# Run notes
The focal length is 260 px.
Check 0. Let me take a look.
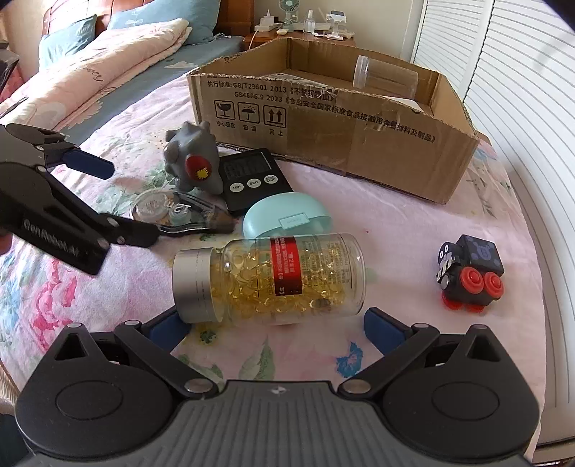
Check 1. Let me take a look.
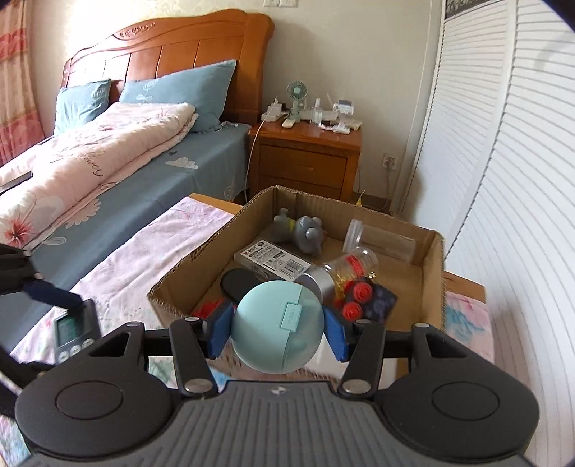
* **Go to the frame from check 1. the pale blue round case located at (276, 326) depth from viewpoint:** 4.8 inches
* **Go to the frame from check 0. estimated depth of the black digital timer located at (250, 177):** 8.3 inches
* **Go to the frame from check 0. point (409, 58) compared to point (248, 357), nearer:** point (248, 357)
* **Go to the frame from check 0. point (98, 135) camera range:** 11.2 inches
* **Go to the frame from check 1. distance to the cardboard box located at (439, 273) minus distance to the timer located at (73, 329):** 3.9 inches
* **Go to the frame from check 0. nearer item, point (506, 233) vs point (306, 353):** point (306, 353)
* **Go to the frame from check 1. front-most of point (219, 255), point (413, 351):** point (413, 351)
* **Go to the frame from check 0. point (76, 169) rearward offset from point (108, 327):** 1.7 inches
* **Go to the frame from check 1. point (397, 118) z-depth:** 47.2 inches
